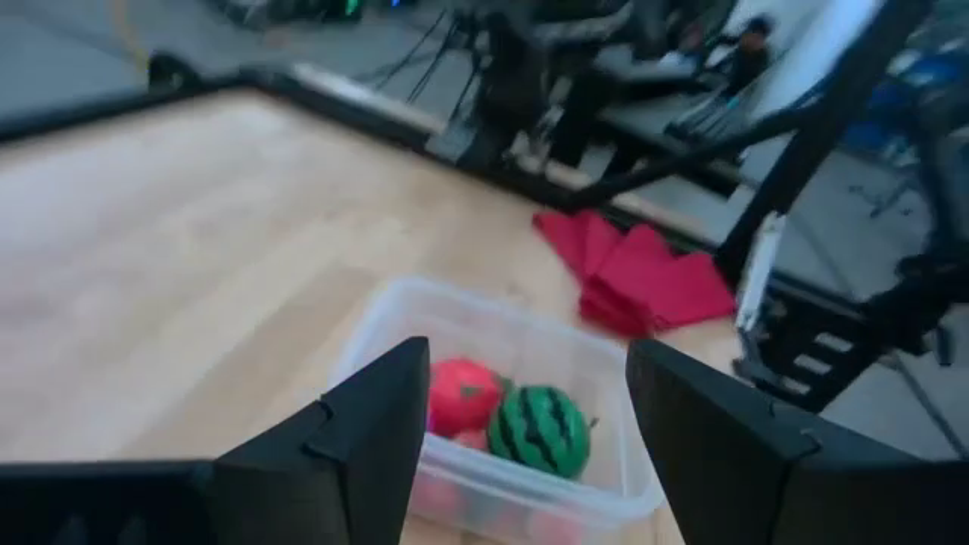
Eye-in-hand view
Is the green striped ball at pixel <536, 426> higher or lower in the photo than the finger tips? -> The green striped ball at pixel <536, 426> is lower in the photo.
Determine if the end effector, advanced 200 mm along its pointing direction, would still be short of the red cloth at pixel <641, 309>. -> yes
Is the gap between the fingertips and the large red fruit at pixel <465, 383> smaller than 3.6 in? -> no
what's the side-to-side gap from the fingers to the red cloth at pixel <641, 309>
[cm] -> About 13 cm right, I think.
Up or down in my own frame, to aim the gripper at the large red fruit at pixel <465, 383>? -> For pointing at the large red fruit at pixel <465, 383>, the required vertical shift in gripper coordinates is down.
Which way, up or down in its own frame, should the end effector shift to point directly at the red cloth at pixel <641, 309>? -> In the end effector's frame, the vertical direction toward the red cloth at pixel <641, 309> is down.
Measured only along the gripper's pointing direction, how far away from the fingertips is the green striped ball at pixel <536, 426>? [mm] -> 125 mm or so.
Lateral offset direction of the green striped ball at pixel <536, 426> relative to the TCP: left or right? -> It's right for the green striped ball at pixel <536, 426>.
